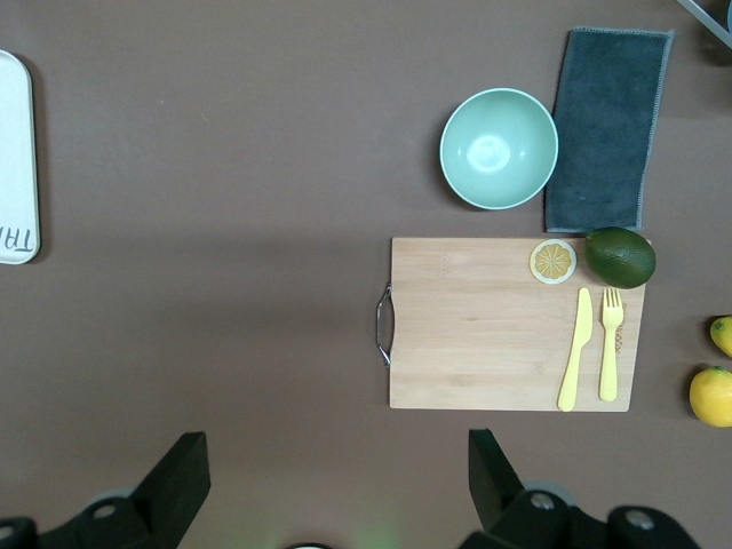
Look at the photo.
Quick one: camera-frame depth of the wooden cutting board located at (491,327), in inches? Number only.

23.0

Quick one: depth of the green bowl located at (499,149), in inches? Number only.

21.4

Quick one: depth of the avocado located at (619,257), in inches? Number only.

19.9

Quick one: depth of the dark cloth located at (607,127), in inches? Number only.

21.2

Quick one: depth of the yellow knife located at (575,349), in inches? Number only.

23.1

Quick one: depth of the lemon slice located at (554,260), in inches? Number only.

22.1

